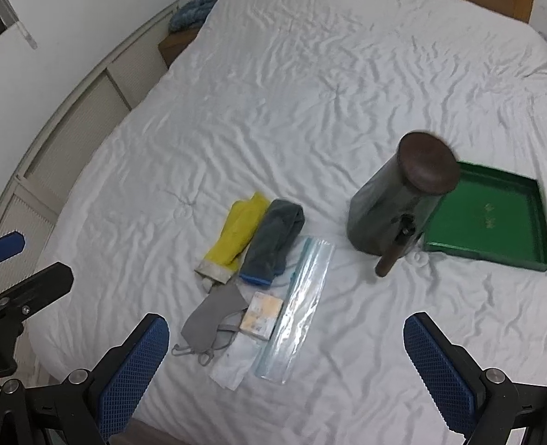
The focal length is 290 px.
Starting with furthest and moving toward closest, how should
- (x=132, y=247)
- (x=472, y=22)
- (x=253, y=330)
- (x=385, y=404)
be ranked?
(x=472, y=22)
(x=132, y=247)
(x=253, y=330)
(x=385, y=404)

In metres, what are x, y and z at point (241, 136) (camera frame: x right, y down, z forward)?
(-0.074, -0.197, 0.635)

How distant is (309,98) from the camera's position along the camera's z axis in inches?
26.26

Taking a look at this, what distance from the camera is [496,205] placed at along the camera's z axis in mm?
430

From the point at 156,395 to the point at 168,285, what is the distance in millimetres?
200

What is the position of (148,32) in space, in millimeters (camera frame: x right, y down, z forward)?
(-774, -1162, 1340)

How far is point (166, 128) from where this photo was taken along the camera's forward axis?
28.39 inches

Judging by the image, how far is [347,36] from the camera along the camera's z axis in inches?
32.49

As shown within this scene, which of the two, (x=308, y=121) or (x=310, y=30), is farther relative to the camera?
(x=310, y=30)

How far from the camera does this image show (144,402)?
38.3 cm

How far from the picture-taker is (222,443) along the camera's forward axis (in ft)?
1.096

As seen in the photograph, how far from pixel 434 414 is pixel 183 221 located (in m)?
0.557

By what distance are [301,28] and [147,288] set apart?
1.013 m

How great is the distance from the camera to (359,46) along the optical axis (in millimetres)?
778

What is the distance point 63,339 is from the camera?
0.467m

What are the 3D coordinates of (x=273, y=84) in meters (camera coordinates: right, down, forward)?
(-0.003, -0.386, 0.732)

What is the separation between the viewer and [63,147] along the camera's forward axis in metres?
1.115

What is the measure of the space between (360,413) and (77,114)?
5.335 ft

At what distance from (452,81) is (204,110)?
705 mm

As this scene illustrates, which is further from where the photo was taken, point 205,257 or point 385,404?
point 205,257

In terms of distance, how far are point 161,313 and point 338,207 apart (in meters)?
0.366

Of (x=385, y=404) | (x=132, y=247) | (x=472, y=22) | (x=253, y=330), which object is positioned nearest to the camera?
(x=385, y=404)
